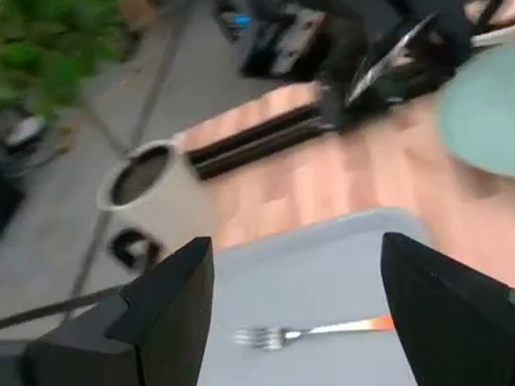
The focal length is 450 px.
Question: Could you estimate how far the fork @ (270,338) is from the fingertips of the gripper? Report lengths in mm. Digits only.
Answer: 431

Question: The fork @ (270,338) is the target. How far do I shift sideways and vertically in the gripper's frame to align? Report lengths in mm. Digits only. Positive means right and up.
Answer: [7, -291]

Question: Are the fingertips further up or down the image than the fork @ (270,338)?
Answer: up

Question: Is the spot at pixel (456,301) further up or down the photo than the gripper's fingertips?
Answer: down

